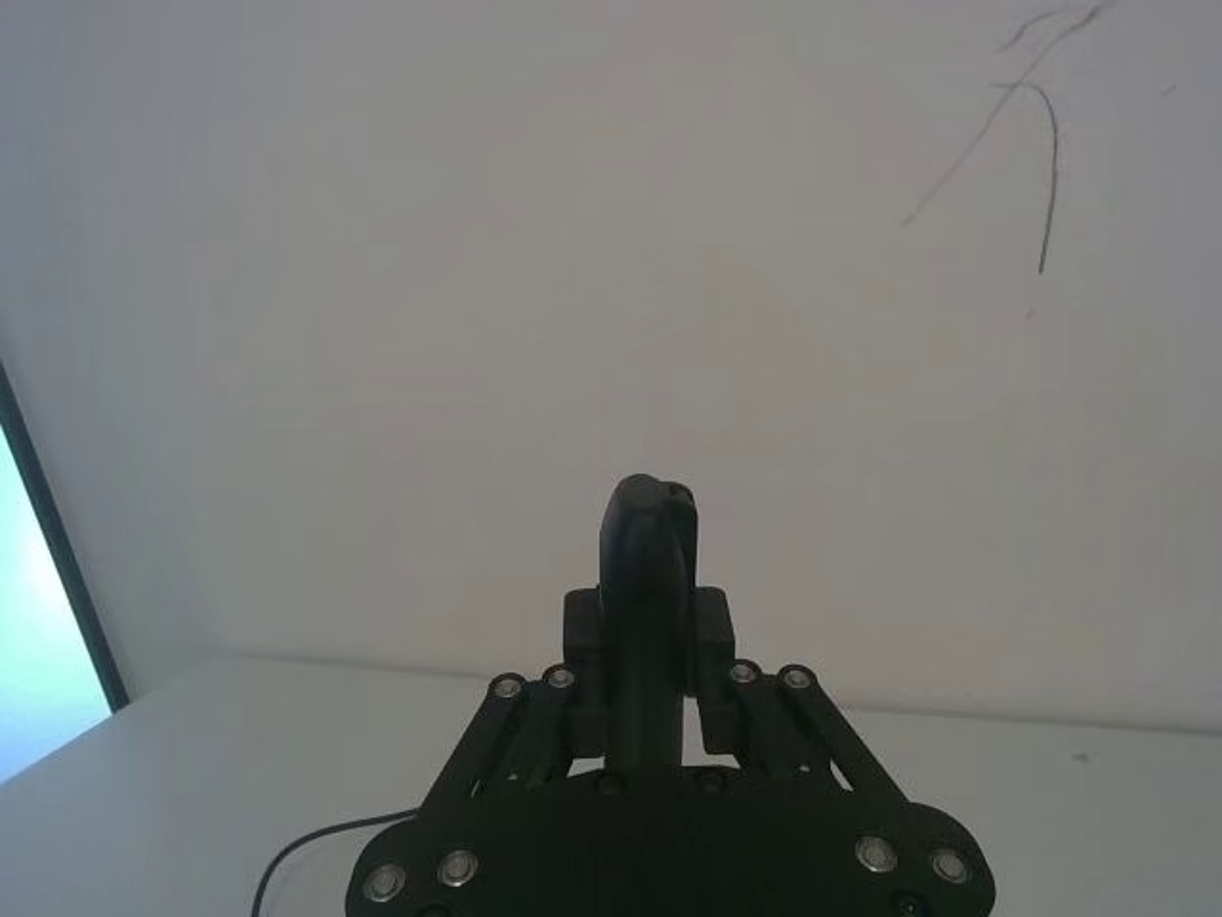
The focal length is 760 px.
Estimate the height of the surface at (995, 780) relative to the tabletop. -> about 0.0 centimeters
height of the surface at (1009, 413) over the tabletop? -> about 21.4 centimeters
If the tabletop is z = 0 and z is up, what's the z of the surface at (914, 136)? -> about 38.5 centimeters
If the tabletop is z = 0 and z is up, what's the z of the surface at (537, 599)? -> about 7.9 centimeters
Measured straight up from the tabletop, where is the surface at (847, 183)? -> about 36.5 centimeters
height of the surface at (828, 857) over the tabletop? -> about 28.3 centimeters
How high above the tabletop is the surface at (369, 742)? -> about 0.0 centimeters
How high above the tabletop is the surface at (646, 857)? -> about 28.5 centimeters
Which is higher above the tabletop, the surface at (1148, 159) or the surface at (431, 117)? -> the surface at (431, 117)
